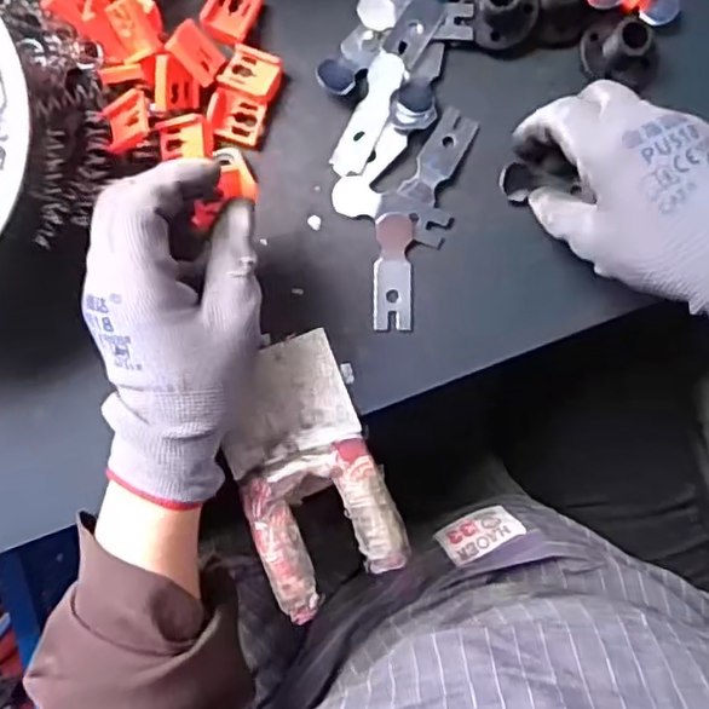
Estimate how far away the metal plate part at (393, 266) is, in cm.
41.5
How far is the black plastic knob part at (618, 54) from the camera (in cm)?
40.9
